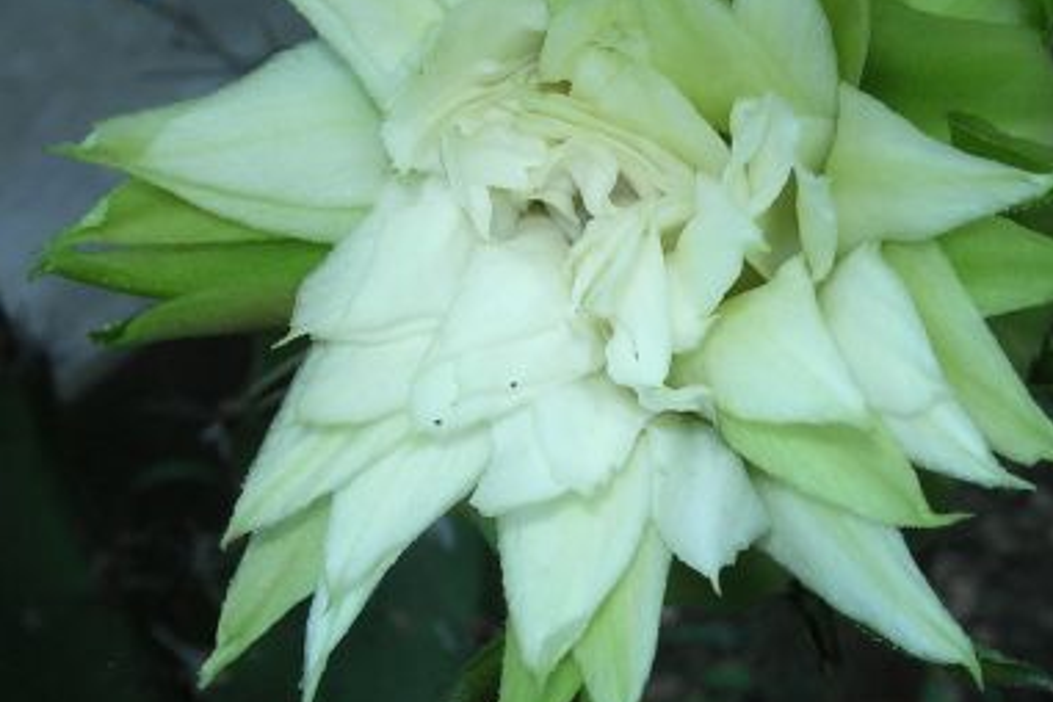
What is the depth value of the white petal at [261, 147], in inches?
Looks like 18.3 inches.
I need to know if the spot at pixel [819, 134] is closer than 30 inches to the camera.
yes
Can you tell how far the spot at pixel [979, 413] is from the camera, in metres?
Somewhere near 0.443 metres.
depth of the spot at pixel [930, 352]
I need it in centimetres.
It's roughly 43.8 centimetres from the lens.
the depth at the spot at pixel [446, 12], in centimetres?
I'd estimate 45.8 centimetres.
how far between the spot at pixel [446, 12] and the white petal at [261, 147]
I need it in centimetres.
2.8 centimetres
